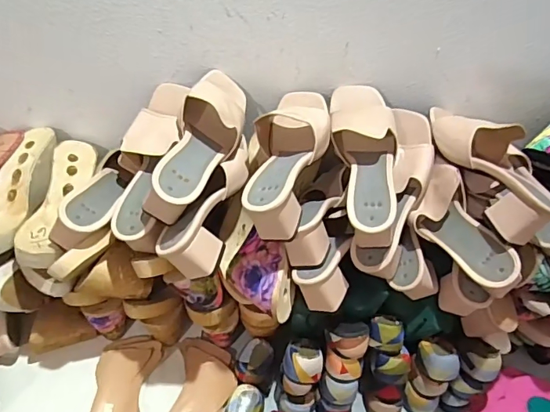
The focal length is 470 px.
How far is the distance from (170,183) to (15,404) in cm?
39.8

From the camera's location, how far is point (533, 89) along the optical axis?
68.2 cm

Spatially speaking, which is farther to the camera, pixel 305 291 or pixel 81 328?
pixel 81 328

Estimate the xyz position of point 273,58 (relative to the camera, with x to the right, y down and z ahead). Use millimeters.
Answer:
(-2, -201, 637)

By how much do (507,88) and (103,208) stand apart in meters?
0.59

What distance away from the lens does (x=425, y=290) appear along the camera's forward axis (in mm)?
644

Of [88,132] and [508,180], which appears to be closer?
[508,180]

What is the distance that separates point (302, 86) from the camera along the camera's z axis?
0.66m

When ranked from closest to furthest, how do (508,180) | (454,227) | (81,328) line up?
(508,180) → (454,227) → (81,328)

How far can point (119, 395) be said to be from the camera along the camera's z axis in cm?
64.6

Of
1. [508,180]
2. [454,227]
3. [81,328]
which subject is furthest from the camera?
[81,328]

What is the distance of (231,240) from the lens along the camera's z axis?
2.177ft

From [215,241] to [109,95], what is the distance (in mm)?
287

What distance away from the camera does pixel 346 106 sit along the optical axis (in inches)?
25.63

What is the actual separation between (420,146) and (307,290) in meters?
0.25

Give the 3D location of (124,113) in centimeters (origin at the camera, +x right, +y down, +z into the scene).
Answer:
(-22.2, -13.8, 69.4)

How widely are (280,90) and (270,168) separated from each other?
0.16 metres

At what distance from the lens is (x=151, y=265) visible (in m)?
0.57

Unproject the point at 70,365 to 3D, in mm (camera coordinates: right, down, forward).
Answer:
(-300, 235, 689)

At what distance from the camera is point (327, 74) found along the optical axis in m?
0.65

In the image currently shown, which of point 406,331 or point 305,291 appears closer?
point 305,291

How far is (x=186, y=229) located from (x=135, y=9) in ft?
0.95

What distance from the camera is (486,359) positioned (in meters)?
0.64
